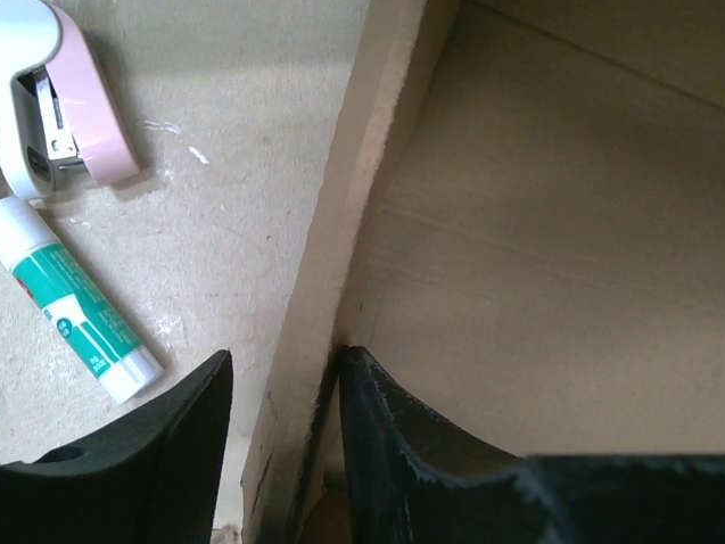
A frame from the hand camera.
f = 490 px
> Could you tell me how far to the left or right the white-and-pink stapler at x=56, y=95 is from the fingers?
It comes to 85 millimeters to the left.
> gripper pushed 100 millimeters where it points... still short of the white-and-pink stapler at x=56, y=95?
no
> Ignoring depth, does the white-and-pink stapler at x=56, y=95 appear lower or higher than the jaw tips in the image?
The white-and-pink stapler at x=56, y=95 is higher in the image.
